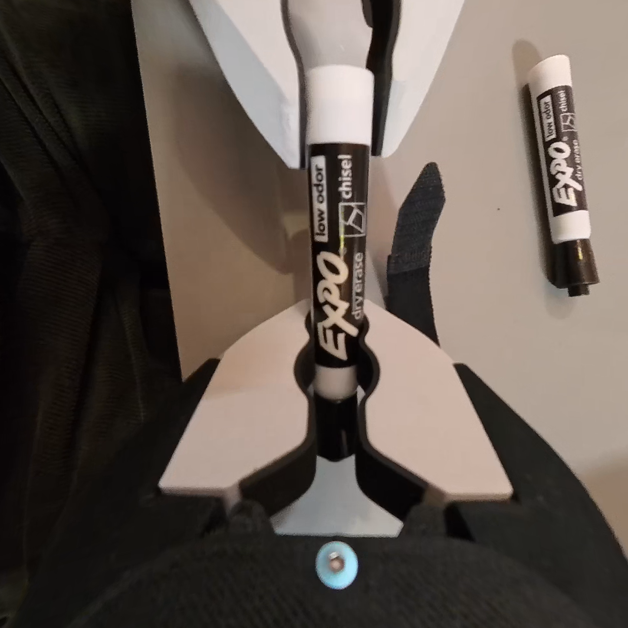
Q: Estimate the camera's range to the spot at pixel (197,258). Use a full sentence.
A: The distance from the camera to the spot at pixel (197,258) comes out to 165 mm.
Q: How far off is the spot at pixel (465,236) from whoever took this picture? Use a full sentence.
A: The spot at pixel (465,236) appears at a camera distance of 178 mm.
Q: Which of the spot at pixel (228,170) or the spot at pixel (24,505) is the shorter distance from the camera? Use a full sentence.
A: Of the spot at pixel (228,170) and the spot at pixel (24,505), nearest the camera position is the spot at pixel (228,170).
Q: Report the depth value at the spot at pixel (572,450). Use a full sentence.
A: In this image, the depth of the spot at pixel (572,450) is roughly 174 mm.
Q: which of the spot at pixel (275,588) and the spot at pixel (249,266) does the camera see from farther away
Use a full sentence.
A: Of the spot at pixel (275,588) and the spot at pixel (249,266), the camera is farther from the spot at pixel (249,266).
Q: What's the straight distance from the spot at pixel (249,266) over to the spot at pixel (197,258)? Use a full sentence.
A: Taking depth into account, the spot at pixel (249,266) and the spot at pixel (197,258) are 23 mm apart.
